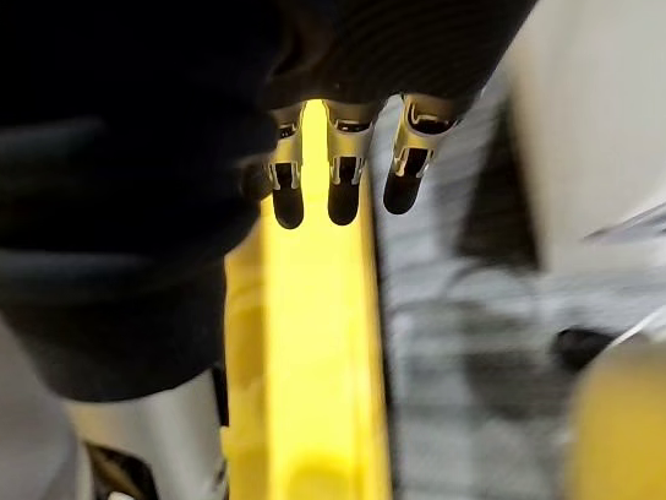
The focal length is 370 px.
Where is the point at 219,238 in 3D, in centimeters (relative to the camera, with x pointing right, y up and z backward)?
(-1.9, 0.2, -6.0)

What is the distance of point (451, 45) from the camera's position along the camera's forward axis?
0.072m

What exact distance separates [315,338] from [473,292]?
0.269 m

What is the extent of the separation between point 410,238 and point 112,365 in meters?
0.602

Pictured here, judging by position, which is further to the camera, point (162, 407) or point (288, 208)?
point (288, 208)

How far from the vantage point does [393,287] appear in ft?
2.070

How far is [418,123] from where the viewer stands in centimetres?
11.9

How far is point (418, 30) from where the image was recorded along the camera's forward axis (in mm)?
68

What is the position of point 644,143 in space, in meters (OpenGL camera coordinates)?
(0.177, 0.060, -0.220)

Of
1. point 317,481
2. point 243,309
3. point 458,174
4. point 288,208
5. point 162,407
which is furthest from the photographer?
point 458,174

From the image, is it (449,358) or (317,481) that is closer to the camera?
(317,481)

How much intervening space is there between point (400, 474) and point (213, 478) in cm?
58.3

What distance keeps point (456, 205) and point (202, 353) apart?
0.591 meters

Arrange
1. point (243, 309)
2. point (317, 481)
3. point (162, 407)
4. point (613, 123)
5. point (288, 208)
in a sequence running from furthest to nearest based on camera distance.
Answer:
point (243, 309)
point (317, 481)
point (613, 123)
point (288, 208)
point (162, 407)

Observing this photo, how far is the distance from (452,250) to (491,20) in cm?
55.3

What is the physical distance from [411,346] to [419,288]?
0.095 metres

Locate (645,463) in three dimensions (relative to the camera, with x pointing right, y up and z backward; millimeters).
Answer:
(115, -79, -132)

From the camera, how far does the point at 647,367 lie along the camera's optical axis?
6.06 inches

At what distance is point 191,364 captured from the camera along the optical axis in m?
0.065

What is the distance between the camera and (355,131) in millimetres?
130

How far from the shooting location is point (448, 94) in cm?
8.4

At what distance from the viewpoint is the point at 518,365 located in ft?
1.695
